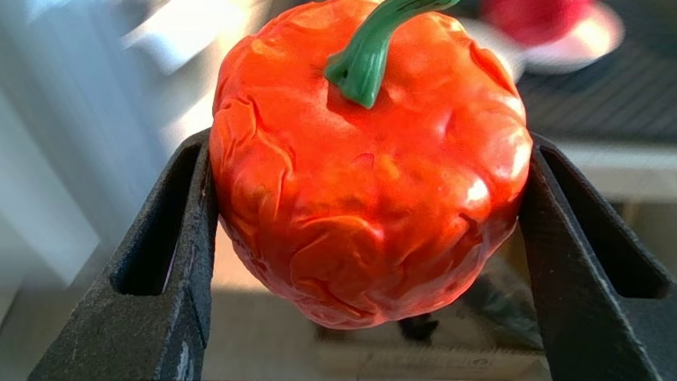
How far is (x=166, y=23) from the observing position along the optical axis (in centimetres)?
38.9

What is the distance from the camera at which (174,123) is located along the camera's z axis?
0.387 meters

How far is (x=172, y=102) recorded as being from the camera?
402mm

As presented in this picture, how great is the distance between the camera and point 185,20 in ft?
1.359

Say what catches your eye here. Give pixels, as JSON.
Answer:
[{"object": "red-orange toy pepper", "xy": [363, 206]}, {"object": "green stem", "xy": [383, 34]}]

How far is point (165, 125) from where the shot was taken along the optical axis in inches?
15.17

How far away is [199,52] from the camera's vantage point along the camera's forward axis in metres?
0.429
